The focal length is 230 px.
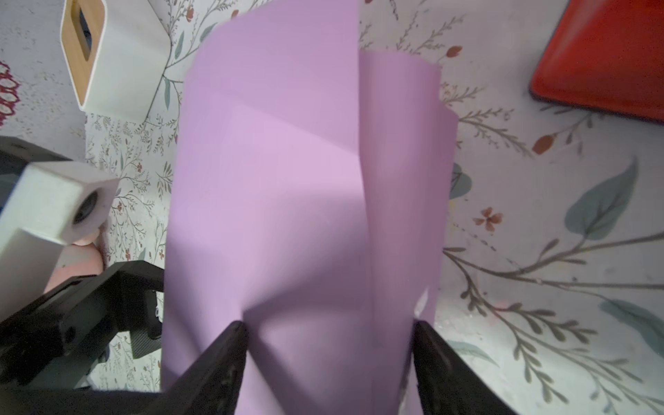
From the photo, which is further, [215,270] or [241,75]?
[215,270]

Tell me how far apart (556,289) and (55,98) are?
0.806m

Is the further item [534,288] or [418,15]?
[418,15]

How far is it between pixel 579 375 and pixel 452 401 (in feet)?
0.257

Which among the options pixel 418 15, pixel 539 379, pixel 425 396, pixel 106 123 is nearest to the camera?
pixel 425 396

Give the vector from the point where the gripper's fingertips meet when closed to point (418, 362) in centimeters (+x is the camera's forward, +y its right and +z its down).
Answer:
(-0.6, 3.4, 0.7)

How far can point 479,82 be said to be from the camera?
0.117m

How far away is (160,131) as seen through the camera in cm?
29.8

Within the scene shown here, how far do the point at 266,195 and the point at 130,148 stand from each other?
397 millimetres

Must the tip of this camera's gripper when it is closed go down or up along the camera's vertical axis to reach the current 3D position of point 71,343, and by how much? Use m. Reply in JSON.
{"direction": "down", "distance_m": 0.019}

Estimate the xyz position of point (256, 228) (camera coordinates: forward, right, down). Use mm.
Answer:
(81, -25, 8)

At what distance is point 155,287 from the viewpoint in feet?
0.553

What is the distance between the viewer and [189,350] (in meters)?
0.113

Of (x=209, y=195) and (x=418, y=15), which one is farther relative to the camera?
(x=418, y=15)

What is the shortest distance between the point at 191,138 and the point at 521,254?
15.4 centimetres

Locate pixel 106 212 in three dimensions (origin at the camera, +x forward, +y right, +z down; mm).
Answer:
(124, -120, 4)

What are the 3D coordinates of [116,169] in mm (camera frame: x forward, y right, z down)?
(378, -347, -51)

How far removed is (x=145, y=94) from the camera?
0.976 feet

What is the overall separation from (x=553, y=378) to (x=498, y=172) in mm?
88

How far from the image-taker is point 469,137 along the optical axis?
0.392 ft

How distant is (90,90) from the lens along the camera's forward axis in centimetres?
26.3

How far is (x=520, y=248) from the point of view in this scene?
0.108m

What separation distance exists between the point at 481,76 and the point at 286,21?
10.4 centimetres

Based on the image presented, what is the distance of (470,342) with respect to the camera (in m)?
0.119

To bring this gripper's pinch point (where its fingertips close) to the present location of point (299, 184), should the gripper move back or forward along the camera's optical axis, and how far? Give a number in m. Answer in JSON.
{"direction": "back", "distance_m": 0.026}

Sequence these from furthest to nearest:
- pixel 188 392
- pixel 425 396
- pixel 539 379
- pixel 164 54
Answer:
pixel 164 54 → pixel 539 379 → pixel 425 396 → pixel 188 392

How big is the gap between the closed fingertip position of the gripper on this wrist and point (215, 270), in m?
0.054
